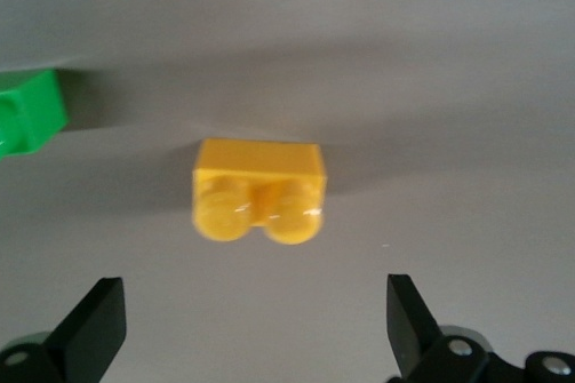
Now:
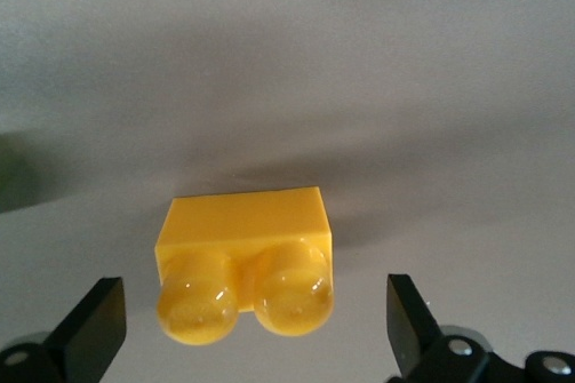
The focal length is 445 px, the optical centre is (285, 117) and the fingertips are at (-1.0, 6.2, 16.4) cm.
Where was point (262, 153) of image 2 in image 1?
[278, 112]
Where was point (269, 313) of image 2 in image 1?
[273, 225]
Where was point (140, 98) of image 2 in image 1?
[193, 59]
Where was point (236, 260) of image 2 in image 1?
[251, 185]
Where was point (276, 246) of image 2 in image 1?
[282, 180]
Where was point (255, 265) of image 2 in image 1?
[265, 192]
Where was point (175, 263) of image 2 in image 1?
[206, 183]
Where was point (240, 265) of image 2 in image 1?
[255, 190]
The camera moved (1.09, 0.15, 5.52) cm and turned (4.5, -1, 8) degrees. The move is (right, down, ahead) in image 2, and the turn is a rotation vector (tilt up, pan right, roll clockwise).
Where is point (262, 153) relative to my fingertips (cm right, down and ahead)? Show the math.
Same point in image 1: (278, 112)
Lens distortion: small
Corrected for the turn = (278, 112) rotated by (-4.5, 1, -8) degrees = (288, 147)
Shift in x = 288 - 262 = 26 px
Pixels from centre = 288 - 285 = 3 px
Depth = (focal length * move right - pixels from centre * move ahead) / shift = (445 * 1.09 - 3 * 5.52) / 26 = (485.05 - 16.56) / 26 = 468.49 / 26 = 18.0 cm
Right of the camera = (x - centre x) * depth / focal length = (262 - 285) * 18.0 / 445 = -0.9 cm
Down from the camera = (y - centre y) * depth / focal length = (153 - 117) * 18.0 / 445 = 1.5 cm
From the fingertips = (right, down, depth) - fingertips = (-0.9, 1.5, 18.0) - (-1.0, 6.2, 16.4) = (0.1, -4.7, 1.6) cm
Is that point where the fingertips would close? no
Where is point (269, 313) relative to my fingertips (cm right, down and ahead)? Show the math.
Same point in image 1: (273, 225)
Lens distortion: small
Corrected for the turn = (273, 225) rotated by (-4.5, 1, -8) degrees = (299, 263)
Shift in y = 263 - 313 = -50 px
Pixels from centre = 263 - 117 = 146 px
Depth = (focal length * move down - pixels from centre * move ahead) / shift = (445 * 0.15 - 146 * 5.52) / (-50) = (66.75 - 805.92) / (-50) = -739.17 / (-50) = 14.8 cm
Right of the camera = (x - centre x) * depth / focal length = (269 - 285) * 14.8 / 445 = -0.5 cm
Down from the camera = (y - centre y) * depth / focal length = (313 - 117) * 14.8 / 445 = 6.5 cm
From the fingertips = (right, down, depth) - fingertips = (-0.5, 6.5, 14.8) - (-1.0, 6.2, 16.4) = (0.5, 0.3, -1.6) cm
Is that point where the fingertips would close? yes
